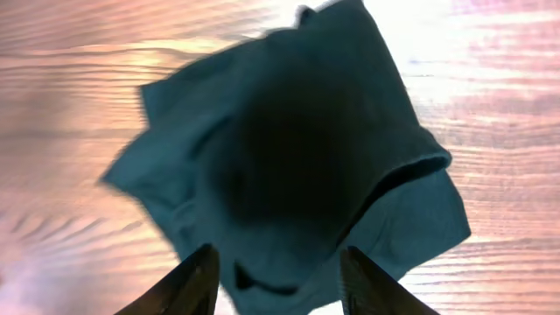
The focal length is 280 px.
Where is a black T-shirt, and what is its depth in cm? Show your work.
Pixel: (263, 112)
Endpoints: (163, 232), (415, 114)
Apparent size = sqrt((415 - 163)**2 + (232 - 114)**2) = 278 px
Actual size ~ 24.2 cm
Distance from the camera = focal length * actual size / apparent size = 280 * 24.2 / 278 = 24.4 cm
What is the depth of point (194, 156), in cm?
24.0
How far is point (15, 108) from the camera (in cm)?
27.4
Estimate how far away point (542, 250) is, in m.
0.222
